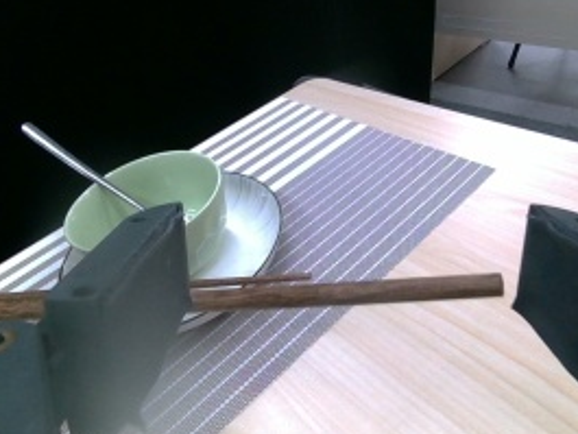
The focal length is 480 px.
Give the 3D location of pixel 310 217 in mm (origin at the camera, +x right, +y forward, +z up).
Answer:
(20, 413, 0)

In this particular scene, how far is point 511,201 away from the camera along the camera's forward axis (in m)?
0.371

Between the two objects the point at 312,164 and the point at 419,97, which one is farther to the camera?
the point at 419,97

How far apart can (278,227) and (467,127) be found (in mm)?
233

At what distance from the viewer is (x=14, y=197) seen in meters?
1.114

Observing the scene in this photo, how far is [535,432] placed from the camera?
0.793 feet

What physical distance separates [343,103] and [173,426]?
39.6 cm

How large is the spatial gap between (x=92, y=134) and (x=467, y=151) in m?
1.012

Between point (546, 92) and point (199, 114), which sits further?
point (546, 92)

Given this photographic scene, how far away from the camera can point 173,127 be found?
1345 mm

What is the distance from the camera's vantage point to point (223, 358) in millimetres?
322

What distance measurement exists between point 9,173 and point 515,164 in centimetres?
107.1

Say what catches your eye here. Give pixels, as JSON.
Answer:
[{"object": "spoon", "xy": [73, 164]}, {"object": "green bowl", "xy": [149, 197]}, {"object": "brown chopstick", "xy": [341, 293]}]

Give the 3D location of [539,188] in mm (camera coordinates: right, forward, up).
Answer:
(205, 375, 23)

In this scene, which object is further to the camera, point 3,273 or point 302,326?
point 3,273

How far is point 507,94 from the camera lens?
1722 mm

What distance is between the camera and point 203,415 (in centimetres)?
29.5

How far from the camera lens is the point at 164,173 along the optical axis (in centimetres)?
41.0
